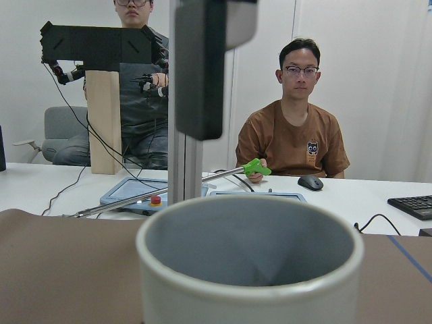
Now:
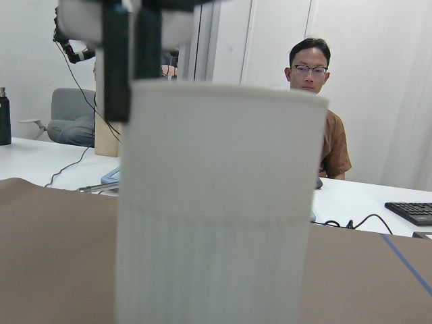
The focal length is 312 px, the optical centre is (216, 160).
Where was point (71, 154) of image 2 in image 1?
[68, 175]
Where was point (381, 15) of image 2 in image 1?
[366, 10]
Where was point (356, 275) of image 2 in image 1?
[368, 284]
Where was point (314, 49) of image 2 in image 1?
[303, 50]
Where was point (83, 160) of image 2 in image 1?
[80, 181]
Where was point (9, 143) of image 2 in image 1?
[4, 169]
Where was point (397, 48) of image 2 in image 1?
[385, 42]
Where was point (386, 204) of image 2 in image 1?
[389, 201]
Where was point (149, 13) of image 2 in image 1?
moved
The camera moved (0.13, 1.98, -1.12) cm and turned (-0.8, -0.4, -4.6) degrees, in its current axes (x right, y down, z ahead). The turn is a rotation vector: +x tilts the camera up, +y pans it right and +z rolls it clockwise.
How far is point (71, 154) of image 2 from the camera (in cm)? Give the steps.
Match in image 1: (68, 175)
Lens distortion: small
Corrected for the turn = (68, 175) rotated by (0.8, 0.4, 4.6) degrees = (70, 159)
Shift in y = 159 - 154 = 5 px, too small to triangulate
Depth: about 121.7 cm
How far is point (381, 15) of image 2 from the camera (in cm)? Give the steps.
Match in image 1: (366, 10)
Lens distortion: small
Corrected for the turn = (366, 10) rotated by (0.8, 0.4, 4.6) degrees = (382, 17)
Shift in y = 17 - 15 = 2 px, too small to triangulate
Depth: about 225.8 cm
